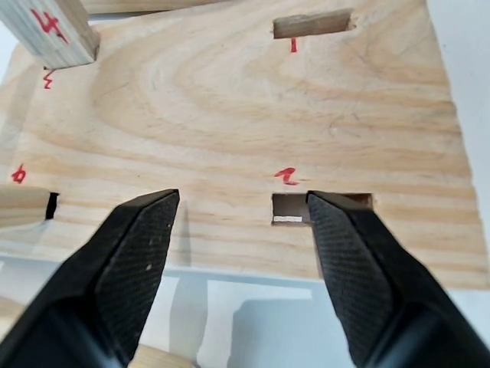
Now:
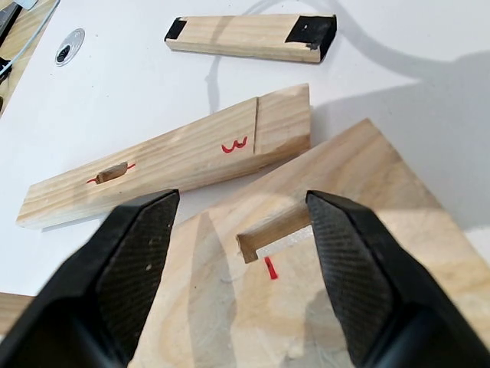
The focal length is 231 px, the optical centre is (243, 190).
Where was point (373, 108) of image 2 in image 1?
out of view
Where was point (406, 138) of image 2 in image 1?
out of view
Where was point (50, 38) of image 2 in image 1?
out of view
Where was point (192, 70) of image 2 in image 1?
out of view
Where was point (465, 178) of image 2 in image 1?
out of view
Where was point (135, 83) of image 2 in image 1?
out of view
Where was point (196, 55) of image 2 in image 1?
out of view
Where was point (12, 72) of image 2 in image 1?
out of view
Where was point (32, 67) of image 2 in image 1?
out of view
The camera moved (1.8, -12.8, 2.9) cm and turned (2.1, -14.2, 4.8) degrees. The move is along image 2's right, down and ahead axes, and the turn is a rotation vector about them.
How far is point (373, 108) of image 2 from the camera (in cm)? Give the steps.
Match in image 1: out of view, so can't triangulate
Depth by eye: about 12.1 cm
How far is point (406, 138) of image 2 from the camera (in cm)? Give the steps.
Match in image 1: out of view, so can't triangulate
Depth by eye: about 10.9 cm
